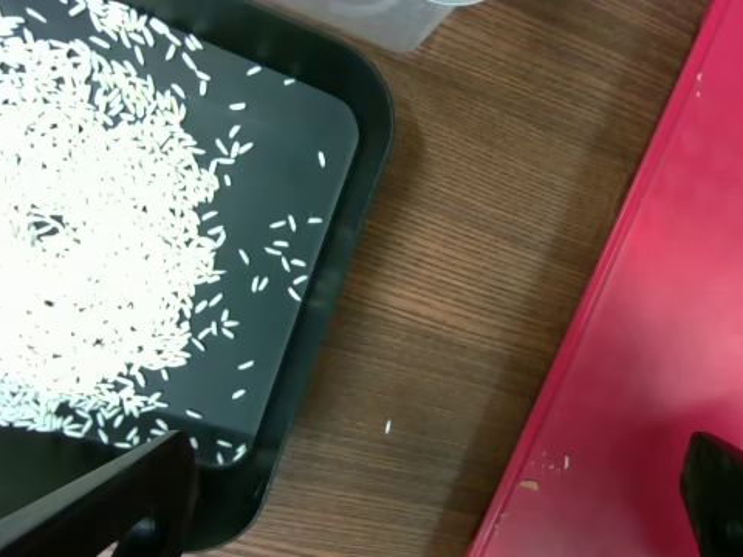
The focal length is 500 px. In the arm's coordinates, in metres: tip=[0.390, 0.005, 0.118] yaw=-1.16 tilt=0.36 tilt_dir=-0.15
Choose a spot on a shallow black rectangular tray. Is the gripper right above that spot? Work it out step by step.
Shallow black rectangular tray: pixel (11, 464)
Where the gripper would land: (385, 313)
Gap right in the picture ≈ -0.141 m
Gap up in the picture ≈ -0.051 m
Picture right, in the arm's axes = (cos(yaw), sin(yaw)) = (cos(-1.16), sin(-1.16)) = (0.399, -0.917)
Picture up, in the arm's axes = (-sin(yaw), cos(yaw)) = (0.917, 0.399)
Move = gap right · picture right + gap up · picture up = -0.141 · (0.399, -0.917) + (-0.051) · (0.917, 0.399) = (-0.103, 0.109) m
Goal = tip + move = (0.390, 0.005) + (-0.103, 0.109) = (0.287, 0.114) m
Length of the move = √((-0.103)² + 0.109²) = 0.150 m
Lined up (within 0.02 m)? 0.150 ≥ 0.02, so no
